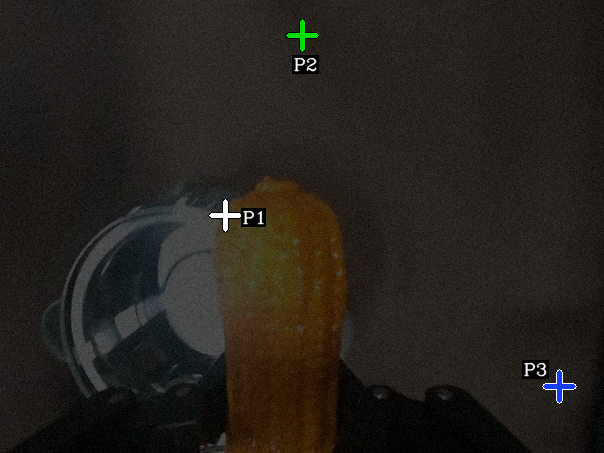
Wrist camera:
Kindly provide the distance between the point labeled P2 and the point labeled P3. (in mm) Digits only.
497
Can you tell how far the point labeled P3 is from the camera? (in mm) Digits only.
419
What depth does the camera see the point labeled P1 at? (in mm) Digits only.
131
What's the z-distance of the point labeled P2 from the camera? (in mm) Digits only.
408
